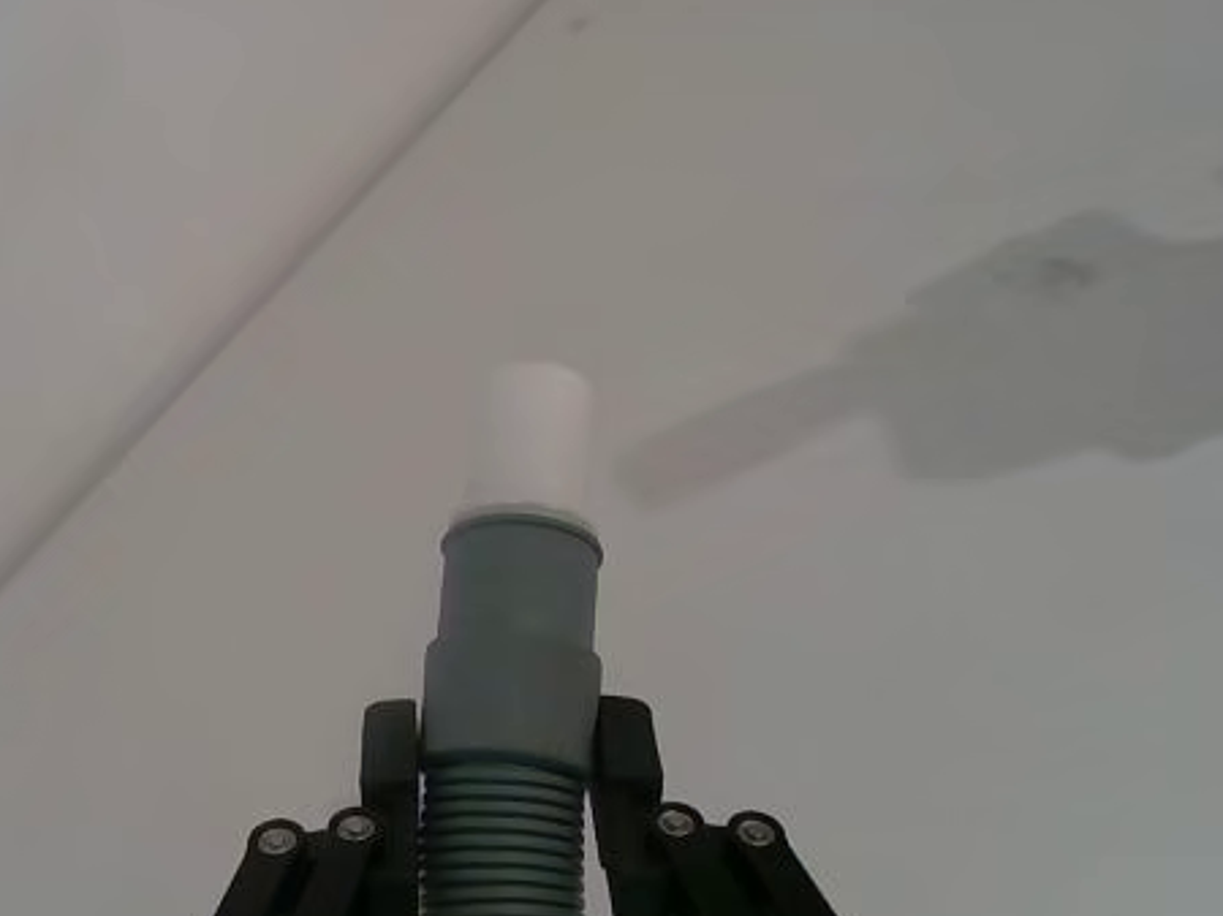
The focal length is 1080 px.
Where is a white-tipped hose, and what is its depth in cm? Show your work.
Location: (515, 670)
Edge pixels: (425, 664), (599, 668)
Size in pixels = sqrt((599 - 425)^2 + (668 - 664)^2) = 174 px
True size: about 2.7 cm
Distance = focal length * true size / size in pixels = 1080 * 2.7 / 174 = 16.8 cm
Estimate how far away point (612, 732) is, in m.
0.16
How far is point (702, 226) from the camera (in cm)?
44.9
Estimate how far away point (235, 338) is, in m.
0.48
